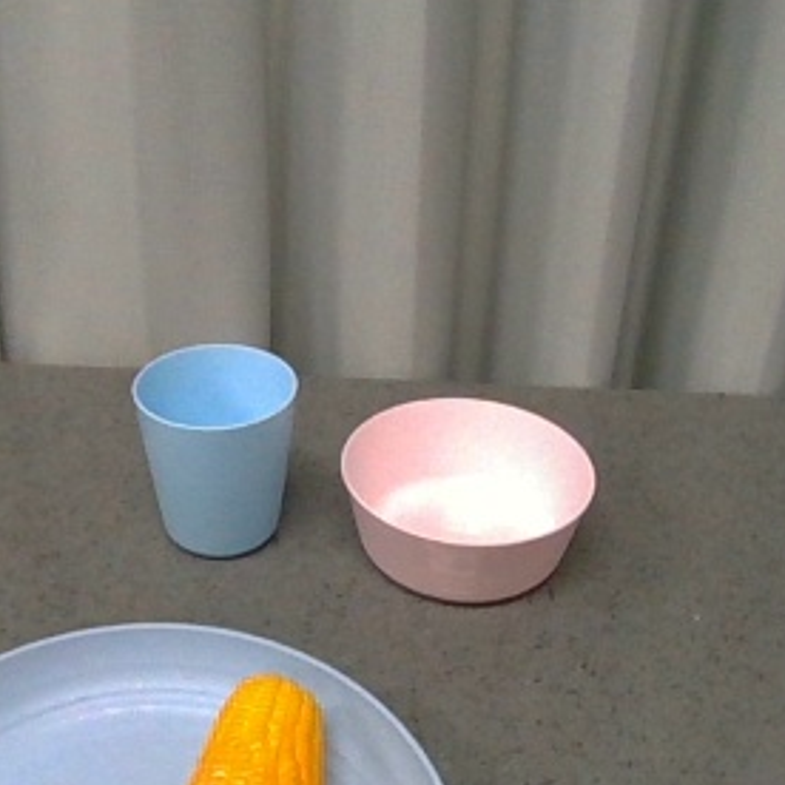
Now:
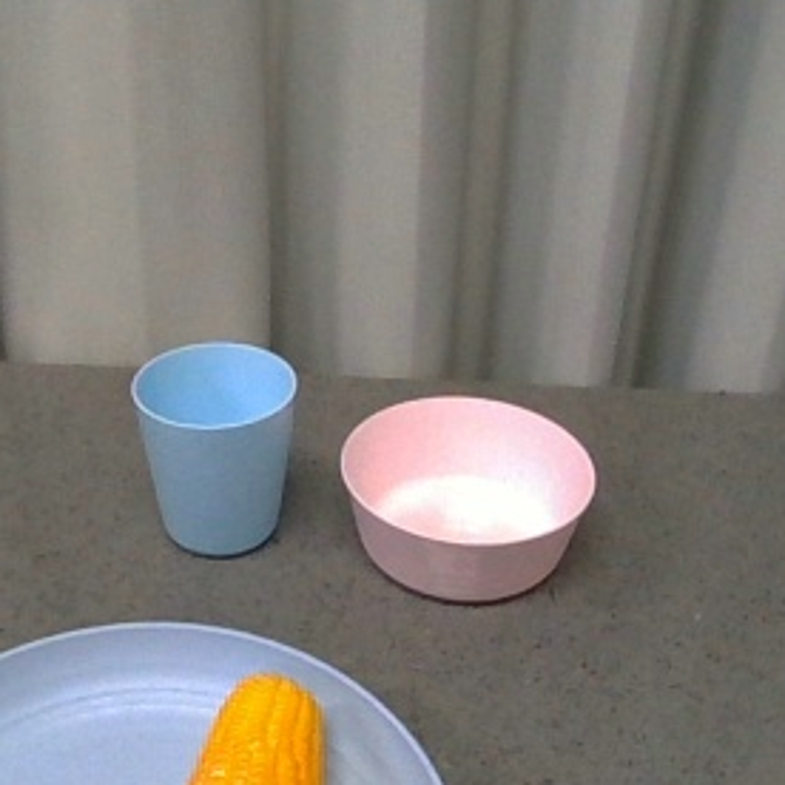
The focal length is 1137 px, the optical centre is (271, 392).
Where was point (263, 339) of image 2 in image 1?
[263, 341]
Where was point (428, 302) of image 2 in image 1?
[428, 304]
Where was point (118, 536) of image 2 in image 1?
[118, 537]
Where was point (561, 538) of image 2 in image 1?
[561, 540]
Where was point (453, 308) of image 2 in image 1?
[453, 310]
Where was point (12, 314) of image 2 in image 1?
[13, 315]
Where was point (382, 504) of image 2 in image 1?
[383, 506]
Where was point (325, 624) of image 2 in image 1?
[326, 625]
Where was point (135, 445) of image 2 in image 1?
[135, 446]
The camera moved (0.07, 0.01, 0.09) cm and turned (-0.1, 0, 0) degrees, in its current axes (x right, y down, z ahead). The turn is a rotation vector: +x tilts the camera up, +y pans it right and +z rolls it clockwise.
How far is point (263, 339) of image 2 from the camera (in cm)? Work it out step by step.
Match in image 1: (263, 341)
Lens distortion: small
With the camera's turn undone = (263, 341) rotated by (0.1, 0, 0) degrees = (263, 339)
Parallax in x = 263 − 263 = 0 px, too small to triangulate
Depth ≈ 71.1 cm
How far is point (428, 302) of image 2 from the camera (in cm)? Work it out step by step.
Match in image 1: (428, 304)
Lens distortion: small
With the camera's turn undone = (428, 304) rotated by (0.1, 0, 0) degrees = (428, 302)
Parallax in x = 428 − 428 = 0 px, too small to triangulate
Depth ≈ 68.8 cm
